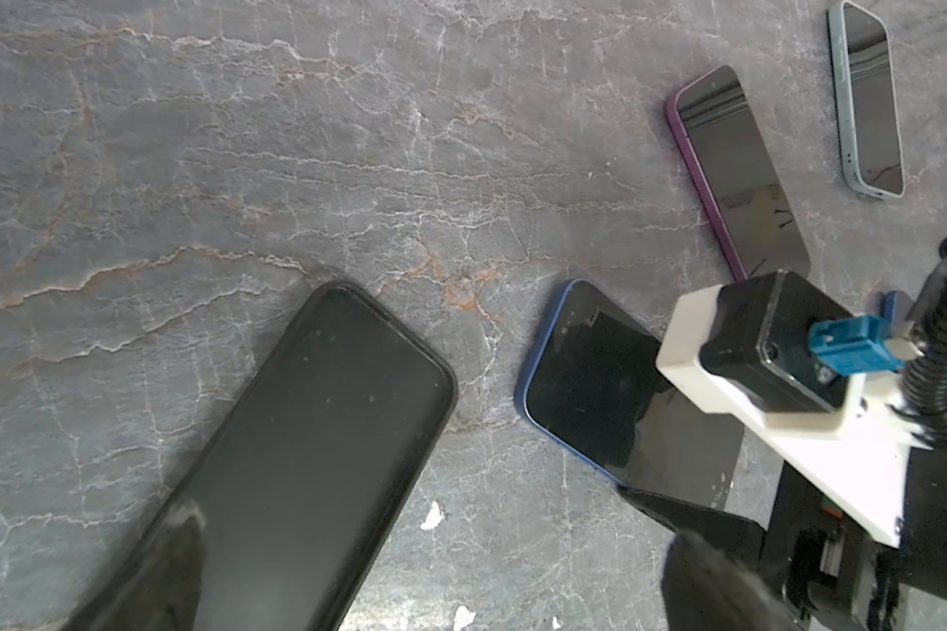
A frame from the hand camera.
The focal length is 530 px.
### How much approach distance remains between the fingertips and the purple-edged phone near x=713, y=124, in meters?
0.263 meters ahead.

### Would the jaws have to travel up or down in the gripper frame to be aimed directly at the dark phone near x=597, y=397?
Move the gripper down.

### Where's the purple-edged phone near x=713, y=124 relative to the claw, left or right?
Hmm, right.

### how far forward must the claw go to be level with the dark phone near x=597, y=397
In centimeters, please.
The dark phone near x=597, y=397 is 14.1 centimeters ahead.

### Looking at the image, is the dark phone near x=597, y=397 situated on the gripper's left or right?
Easy: right.

